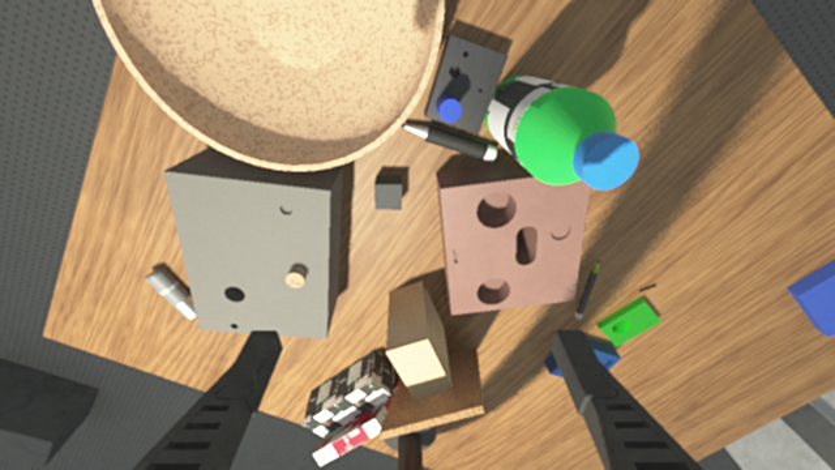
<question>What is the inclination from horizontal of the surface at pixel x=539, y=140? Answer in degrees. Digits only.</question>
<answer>61</answer>
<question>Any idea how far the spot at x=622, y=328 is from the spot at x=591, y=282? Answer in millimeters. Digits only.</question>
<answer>112</answer>
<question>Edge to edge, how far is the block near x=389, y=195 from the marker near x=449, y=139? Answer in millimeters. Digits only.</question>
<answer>45</answer>
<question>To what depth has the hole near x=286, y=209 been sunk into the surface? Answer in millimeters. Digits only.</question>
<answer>4</answer>
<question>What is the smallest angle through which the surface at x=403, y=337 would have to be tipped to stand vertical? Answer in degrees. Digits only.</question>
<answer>0</answer>
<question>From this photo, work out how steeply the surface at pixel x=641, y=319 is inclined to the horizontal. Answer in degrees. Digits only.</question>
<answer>0</answer>
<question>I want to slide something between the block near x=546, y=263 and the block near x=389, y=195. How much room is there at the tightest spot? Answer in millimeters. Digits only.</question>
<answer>36</answer>
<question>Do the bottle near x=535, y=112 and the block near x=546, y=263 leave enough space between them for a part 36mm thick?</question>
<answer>no</answer>
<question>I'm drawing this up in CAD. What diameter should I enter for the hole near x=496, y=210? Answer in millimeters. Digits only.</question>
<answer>40</answer>
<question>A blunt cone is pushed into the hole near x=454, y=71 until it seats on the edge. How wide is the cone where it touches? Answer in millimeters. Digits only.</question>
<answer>10</answer>
